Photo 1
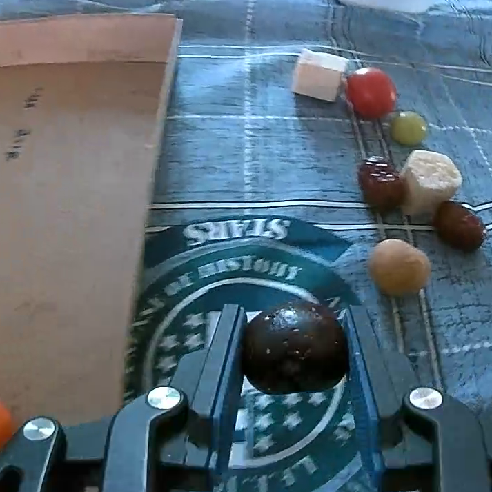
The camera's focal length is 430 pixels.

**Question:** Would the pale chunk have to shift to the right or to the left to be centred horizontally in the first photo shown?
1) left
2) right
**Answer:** 1) left

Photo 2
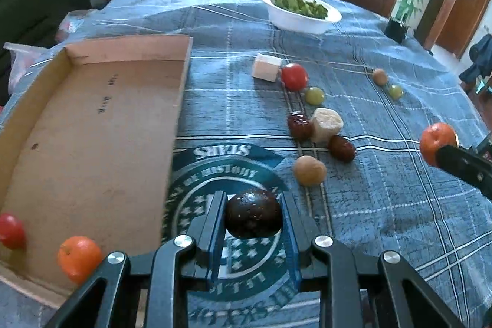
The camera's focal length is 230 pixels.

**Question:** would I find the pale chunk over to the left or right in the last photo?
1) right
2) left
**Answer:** 1) right

